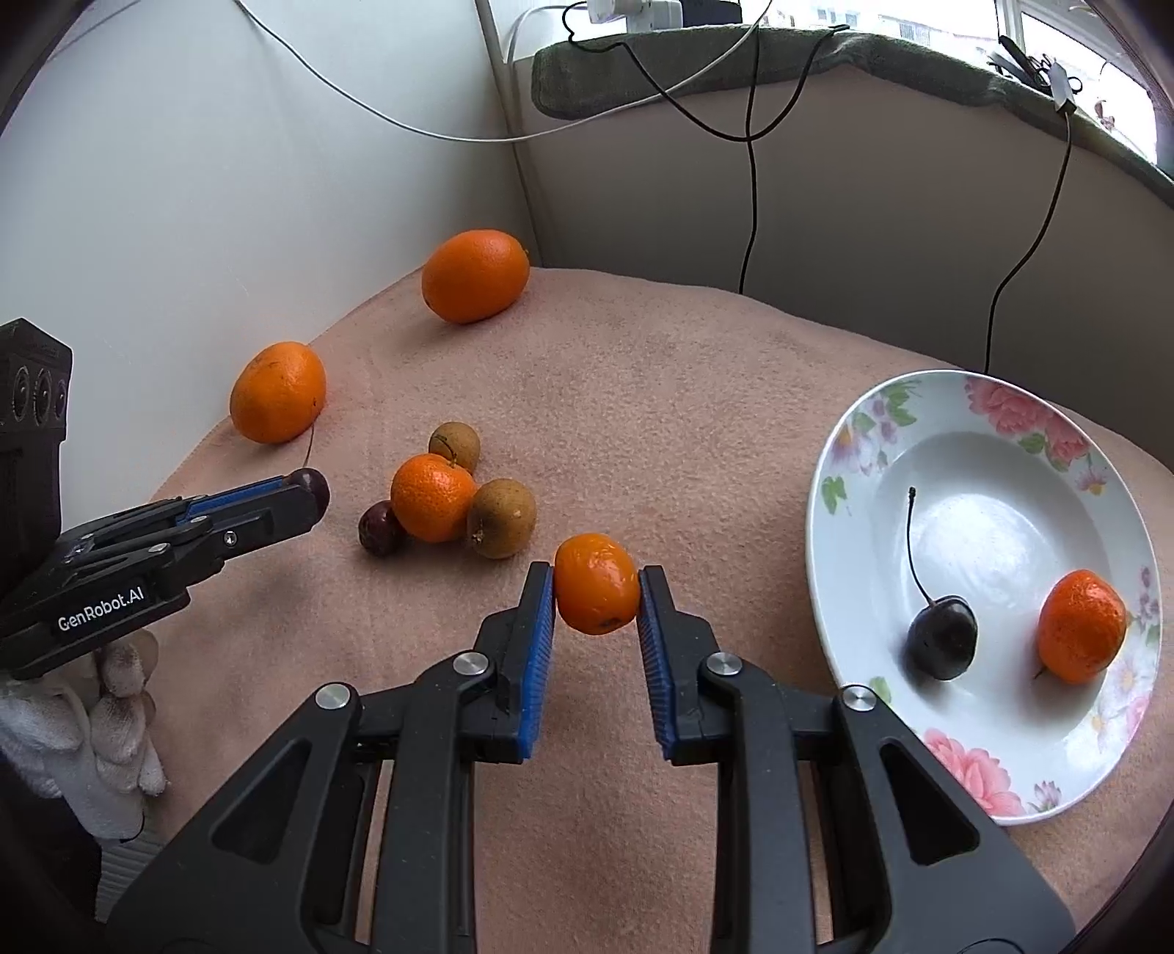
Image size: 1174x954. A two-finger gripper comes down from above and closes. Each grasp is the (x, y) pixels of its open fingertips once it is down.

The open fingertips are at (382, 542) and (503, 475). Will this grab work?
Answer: Yes

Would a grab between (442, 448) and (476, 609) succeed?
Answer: No

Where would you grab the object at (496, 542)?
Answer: [[423, 575], [486, 462]]

